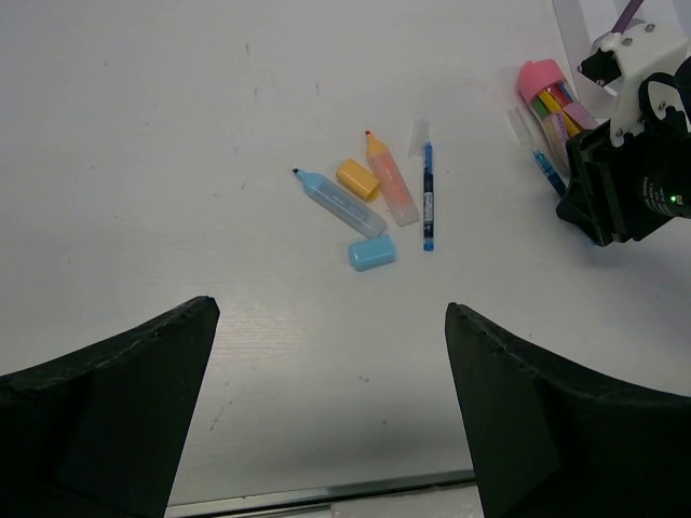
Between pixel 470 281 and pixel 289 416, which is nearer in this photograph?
pixel 289 416

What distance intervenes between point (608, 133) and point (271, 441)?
35.7 cm

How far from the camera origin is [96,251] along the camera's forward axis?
0.376 m

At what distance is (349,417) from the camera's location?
0.363m

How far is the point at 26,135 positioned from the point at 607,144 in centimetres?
50.4

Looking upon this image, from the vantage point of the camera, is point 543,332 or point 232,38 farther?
point 232,38

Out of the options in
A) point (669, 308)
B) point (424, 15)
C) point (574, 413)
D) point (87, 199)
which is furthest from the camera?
point (424, 15)

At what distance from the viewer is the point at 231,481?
1.120 feet

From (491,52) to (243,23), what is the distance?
0.910ft

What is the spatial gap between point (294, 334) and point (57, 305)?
8.05 inches

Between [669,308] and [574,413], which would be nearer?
[574,413]

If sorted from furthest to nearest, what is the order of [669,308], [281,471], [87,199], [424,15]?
[424,15] > [669,308] > [87,199] > [281,471]

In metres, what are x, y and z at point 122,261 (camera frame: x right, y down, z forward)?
(-0.199, -0.001, 0.376)

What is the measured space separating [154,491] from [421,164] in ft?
1.254

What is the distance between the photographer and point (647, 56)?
28.0 cm

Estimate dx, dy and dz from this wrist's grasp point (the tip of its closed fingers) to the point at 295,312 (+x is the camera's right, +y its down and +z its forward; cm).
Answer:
(-3.9, 2.8, 23.1)

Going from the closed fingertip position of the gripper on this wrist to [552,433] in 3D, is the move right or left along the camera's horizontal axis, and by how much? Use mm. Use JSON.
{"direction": "right", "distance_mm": 42}

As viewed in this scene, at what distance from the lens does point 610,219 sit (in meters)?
0.347

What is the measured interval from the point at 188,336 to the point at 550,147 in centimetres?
44.0

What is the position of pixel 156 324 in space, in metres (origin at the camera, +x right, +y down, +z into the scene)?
(-0.052, 0.017, 0.116)

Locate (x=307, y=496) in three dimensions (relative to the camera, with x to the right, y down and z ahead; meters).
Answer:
(-0.031, 0.192, 0.345)

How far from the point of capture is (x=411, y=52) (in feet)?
1.526

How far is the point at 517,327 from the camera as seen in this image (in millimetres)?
398

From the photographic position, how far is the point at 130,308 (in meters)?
0.367

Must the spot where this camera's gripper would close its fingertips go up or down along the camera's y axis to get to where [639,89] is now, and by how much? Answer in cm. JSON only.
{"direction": "up", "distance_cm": 13.6}

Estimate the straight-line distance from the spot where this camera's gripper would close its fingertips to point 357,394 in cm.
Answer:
24.1

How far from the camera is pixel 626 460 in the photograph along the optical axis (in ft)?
0.182
